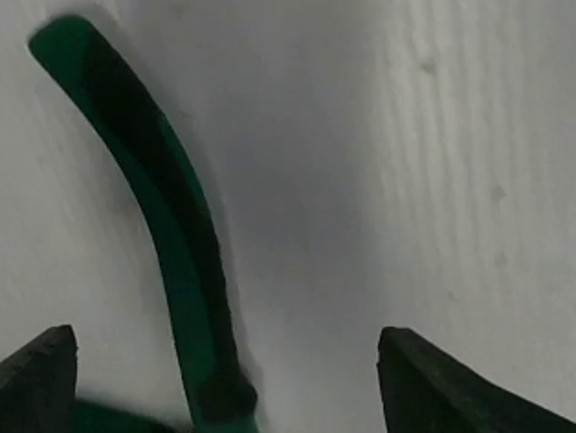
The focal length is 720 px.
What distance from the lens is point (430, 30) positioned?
6.20 inches

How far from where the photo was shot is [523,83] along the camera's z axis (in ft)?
0.54

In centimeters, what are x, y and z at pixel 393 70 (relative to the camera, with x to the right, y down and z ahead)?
(2.3, -3.2, 16.1)

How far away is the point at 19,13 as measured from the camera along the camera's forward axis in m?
0.15

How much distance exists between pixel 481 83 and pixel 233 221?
0.06m

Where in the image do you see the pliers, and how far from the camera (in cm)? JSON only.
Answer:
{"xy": [175, 266], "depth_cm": 16.5}

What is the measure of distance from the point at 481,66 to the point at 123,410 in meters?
0.13

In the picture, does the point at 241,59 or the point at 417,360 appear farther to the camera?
the point at 241,59

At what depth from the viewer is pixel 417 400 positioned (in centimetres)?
11.8

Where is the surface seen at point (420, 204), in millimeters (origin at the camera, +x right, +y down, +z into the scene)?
(31, -3, 175)

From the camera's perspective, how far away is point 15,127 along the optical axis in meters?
0.16

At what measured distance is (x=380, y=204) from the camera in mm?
174

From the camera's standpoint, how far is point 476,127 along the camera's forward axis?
16.7 cm

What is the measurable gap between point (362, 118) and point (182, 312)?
2.42 inches

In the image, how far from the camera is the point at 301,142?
0.17 metres

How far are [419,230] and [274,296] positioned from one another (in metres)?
0.04

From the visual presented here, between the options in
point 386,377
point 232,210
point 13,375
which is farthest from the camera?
point 232,210

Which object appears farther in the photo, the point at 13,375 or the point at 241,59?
the point at 241,59
